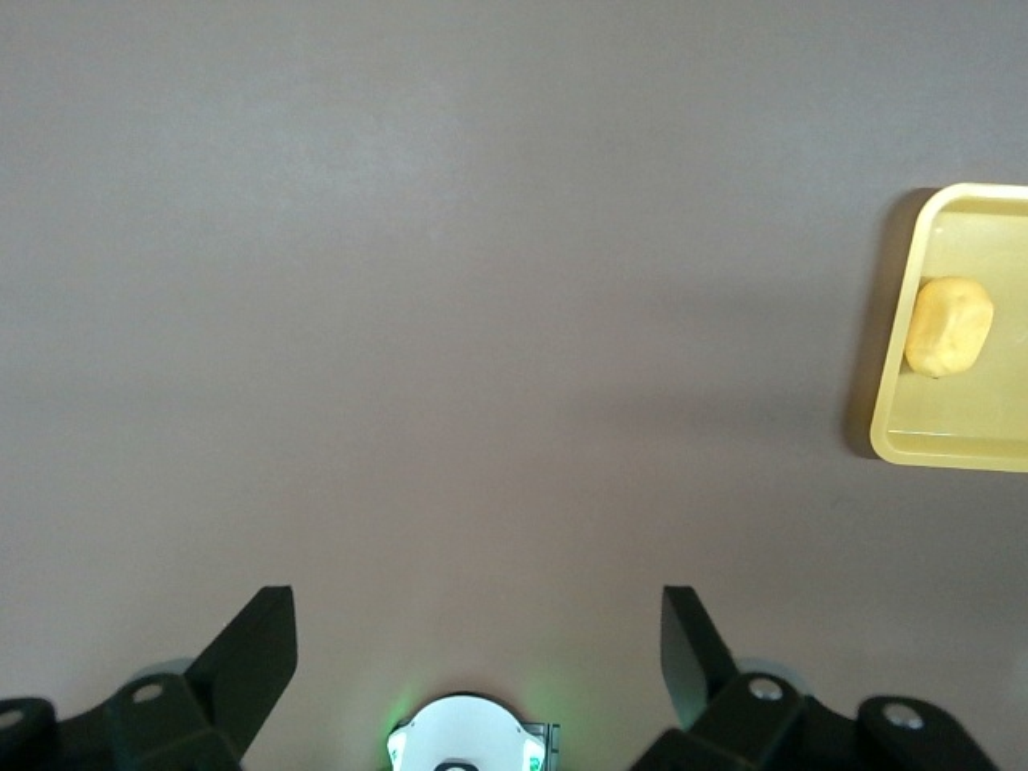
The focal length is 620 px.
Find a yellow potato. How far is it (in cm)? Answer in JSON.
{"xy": [951, 322], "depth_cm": 55.2}
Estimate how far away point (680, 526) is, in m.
0.654
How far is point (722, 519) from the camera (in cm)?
65.0
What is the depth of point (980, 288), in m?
0.558
